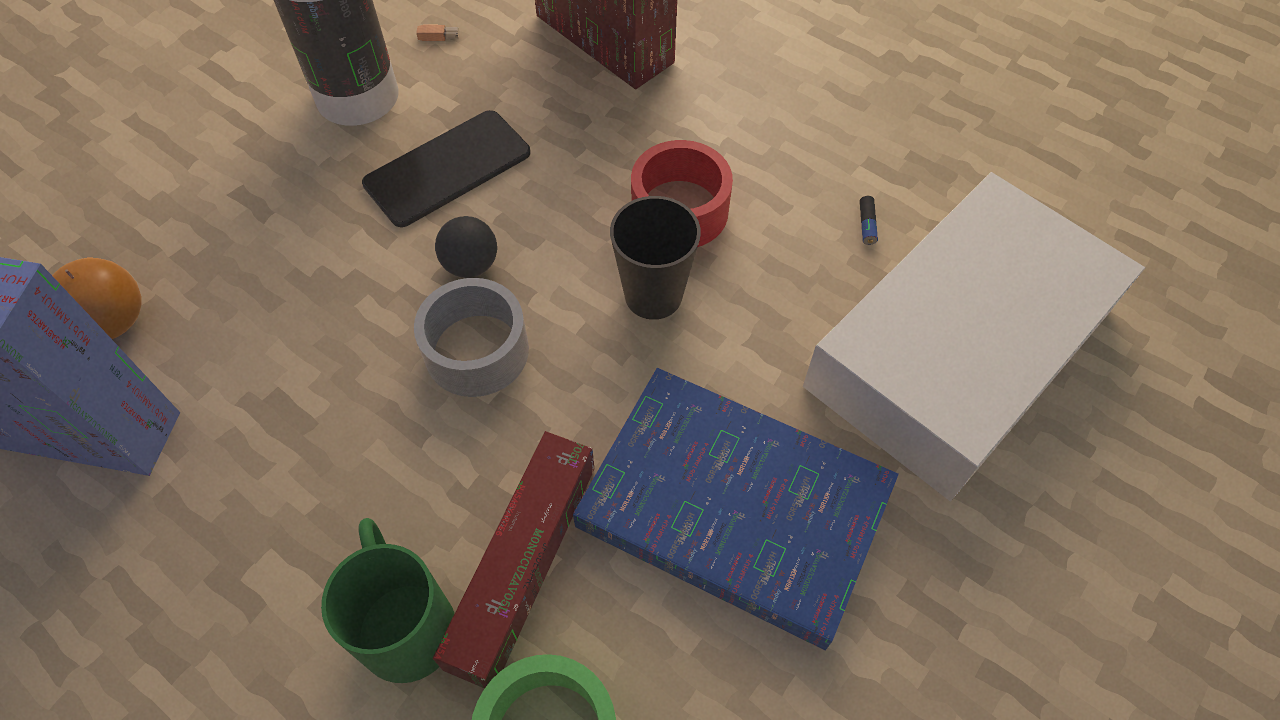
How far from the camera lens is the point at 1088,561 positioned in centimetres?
74.1

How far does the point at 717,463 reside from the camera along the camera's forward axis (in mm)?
751

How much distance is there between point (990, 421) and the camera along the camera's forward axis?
0.724 metres

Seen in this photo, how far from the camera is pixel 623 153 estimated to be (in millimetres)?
957

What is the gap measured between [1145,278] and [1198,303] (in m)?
0.050

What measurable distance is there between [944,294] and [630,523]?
0.326 meters

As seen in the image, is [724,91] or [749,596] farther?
[724,91]

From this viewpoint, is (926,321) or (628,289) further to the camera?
(628,289)

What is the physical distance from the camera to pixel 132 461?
75.0cm

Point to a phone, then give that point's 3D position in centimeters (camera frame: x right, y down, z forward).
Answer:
(445, 168), at (-19.6, -19.3, 93.6)

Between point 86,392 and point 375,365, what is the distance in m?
0.226

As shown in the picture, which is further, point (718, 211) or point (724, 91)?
point (724, 91)

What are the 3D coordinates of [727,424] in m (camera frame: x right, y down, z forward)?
(0.072, 0.053, 0.769)

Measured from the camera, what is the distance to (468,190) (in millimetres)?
928

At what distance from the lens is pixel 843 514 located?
0.729 metres

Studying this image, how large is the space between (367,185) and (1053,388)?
673 millimetres

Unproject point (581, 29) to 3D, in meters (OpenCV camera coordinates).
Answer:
(-0.063, -0.358, 1.007)

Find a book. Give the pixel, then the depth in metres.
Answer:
(738, 506), 0.733 metres

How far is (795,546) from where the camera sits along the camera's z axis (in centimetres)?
71.6
